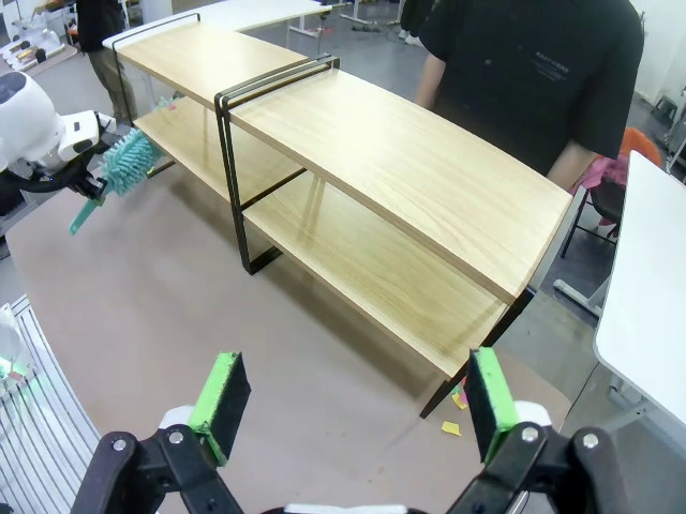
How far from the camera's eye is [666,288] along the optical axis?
707mm

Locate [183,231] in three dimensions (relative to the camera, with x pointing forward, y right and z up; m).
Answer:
(0.702, -0.290, 0.071)

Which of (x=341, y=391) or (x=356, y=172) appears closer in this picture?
(x=356, y=172)

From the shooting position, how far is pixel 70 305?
58.6cm

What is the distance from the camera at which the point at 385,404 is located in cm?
53.6

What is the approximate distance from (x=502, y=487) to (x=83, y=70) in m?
2.965

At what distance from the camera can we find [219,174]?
618 mm

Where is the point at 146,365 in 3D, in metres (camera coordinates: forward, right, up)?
(0.539, -0.292, -0.148)

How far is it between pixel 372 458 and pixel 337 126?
425 millimetres

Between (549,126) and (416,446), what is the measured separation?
577 millimetres

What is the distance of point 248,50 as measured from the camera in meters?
0.542

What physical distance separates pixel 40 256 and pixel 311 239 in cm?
58.4

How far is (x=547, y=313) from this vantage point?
1.443 meters

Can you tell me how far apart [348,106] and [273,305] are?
1.088 ft

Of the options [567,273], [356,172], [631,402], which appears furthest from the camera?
[567,273]

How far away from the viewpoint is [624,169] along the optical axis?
134.0cm

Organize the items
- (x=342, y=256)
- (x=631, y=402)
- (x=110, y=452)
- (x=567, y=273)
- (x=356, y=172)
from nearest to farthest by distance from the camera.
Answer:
(x=110, y=452), (x=356, y=172), (x=342, y=256), (x=631, y=402), (x=567, y=273)

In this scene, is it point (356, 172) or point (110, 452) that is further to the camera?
point (356, 172)

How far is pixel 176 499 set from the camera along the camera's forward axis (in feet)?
1.513

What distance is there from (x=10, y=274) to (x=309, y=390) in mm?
1629

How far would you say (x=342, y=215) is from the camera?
594 millimetres

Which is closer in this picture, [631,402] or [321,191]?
[321,191]

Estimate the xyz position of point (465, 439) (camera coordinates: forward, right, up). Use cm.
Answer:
(50.6, 18.5, -24.6)
